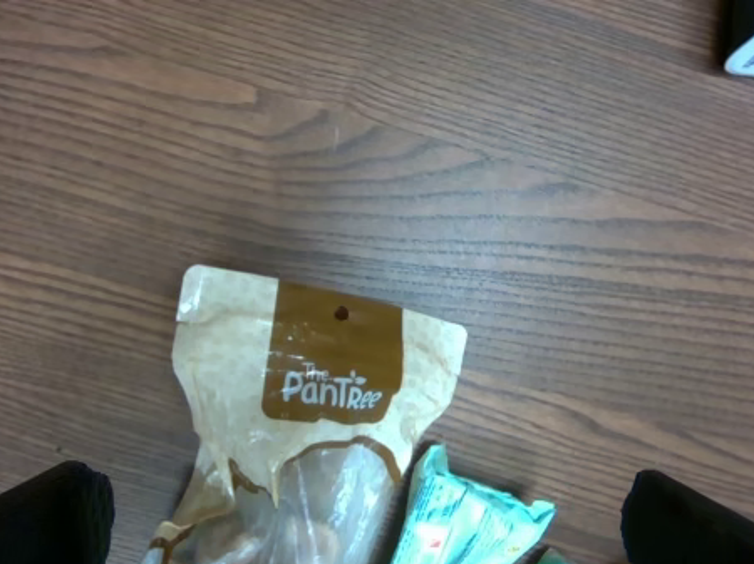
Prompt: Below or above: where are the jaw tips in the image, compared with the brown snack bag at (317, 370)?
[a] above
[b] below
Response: [b]

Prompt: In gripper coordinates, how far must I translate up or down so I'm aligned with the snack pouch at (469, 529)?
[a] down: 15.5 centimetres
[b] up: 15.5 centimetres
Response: [a]

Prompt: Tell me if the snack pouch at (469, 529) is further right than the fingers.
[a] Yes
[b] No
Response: [a]

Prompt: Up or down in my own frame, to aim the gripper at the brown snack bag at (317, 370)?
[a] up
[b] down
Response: [b]

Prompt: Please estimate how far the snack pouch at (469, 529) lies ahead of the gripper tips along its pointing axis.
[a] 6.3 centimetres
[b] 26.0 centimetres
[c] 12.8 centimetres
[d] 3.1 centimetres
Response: [c]

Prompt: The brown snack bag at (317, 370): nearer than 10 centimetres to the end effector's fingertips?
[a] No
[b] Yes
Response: [a]

